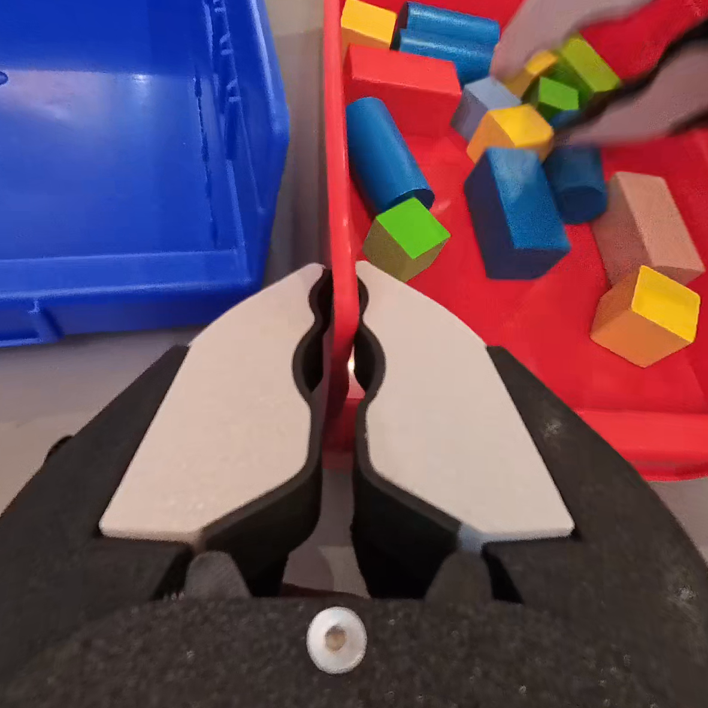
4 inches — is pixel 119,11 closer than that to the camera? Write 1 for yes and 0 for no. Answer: 0
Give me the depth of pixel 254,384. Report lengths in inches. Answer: I'd estimate 3.4 inches.
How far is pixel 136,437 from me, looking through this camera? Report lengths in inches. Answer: The camera is 3.0 inches from pixel 136,437.
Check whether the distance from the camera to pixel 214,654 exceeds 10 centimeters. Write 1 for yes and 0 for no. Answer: 0
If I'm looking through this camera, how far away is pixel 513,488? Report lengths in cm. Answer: About 7.1 centimeters.
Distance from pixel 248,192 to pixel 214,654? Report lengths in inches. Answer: Around 4.8 inches, point to point.
